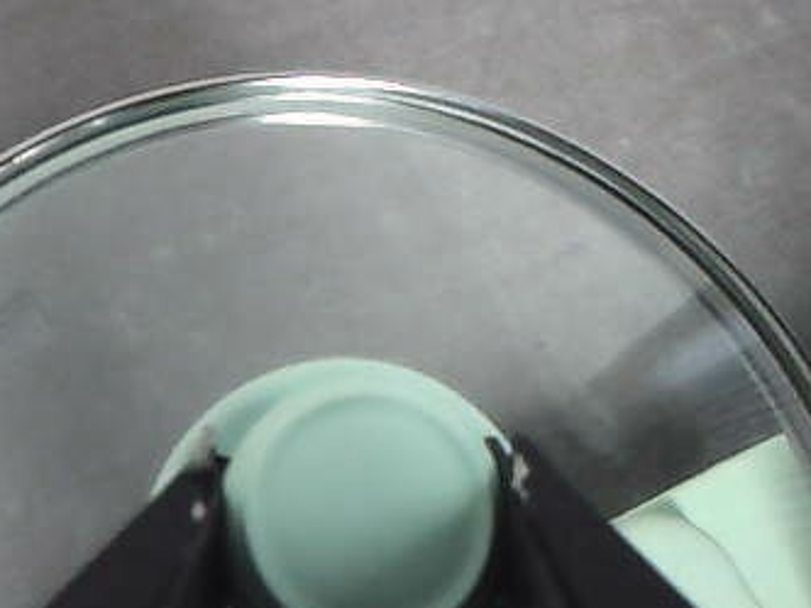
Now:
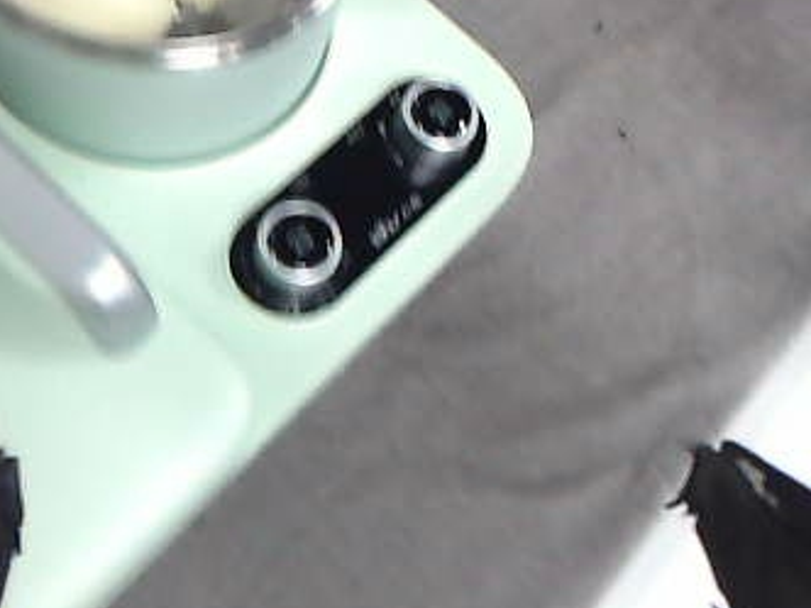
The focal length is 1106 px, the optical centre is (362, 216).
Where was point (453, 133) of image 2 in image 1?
out of view
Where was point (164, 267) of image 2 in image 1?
out of view
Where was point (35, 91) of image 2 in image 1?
out of view
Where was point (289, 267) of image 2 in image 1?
out of view
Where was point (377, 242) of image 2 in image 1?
out of view
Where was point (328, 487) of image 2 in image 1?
out of view
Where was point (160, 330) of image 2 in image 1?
out of view
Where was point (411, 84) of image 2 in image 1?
out of view
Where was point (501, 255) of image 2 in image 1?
out of view
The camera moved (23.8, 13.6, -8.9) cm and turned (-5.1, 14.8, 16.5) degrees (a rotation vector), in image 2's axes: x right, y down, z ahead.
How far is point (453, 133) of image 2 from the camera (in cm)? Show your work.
Match in image 1: out of view, so can't triangulate
Depth by eye ≈ 45.8 cm
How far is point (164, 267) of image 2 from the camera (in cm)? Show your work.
Match in image 1: out of view, so can't triangulate
Depth by eye ≈ 43.2 cm
